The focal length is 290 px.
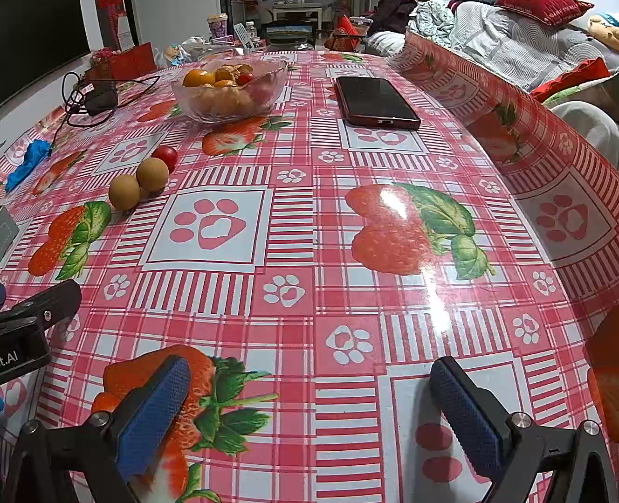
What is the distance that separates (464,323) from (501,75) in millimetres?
1766

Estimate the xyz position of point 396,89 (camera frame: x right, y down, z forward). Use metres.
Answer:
(0.110, -0.208, 0.314)

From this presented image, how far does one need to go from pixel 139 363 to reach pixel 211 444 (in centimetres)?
5.0

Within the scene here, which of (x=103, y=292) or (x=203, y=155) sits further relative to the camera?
(x=203, y=155)

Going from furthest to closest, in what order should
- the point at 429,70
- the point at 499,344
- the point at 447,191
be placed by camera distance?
1. the point at 429,70
2. the point at 447,191
3. the point at 499,344

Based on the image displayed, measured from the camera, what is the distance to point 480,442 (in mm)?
59

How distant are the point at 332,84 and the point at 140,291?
0.352m

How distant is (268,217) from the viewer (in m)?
0.167

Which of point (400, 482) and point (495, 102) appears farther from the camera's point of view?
point (495, 102)

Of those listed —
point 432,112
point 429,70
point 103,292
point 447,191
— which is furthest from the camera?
point 429,70

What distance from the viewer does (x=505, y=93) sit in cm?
21.4

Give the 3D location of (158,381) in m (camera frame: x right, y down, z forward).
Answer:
(-0.051, 0.043, 0.081)

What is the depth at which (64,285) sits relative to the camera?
112 mm

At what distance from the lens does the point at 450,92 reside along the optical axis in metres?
0.310

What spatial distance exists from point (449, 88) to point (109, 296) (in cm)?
43.0

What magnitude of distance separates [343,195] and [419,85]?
311mm

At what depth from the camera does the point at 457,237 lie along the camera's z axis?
156 millimetres

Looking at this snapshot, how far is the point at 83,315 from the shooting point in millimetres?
121

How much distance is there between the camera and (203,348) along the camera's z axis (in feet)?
0.371

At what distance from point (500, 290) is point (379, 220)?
0.081m

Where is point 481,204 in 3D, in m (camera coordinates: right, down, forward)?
(0.121, -0.035, 0.176)

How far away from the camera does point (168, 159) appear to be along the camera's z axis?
0.197 meters
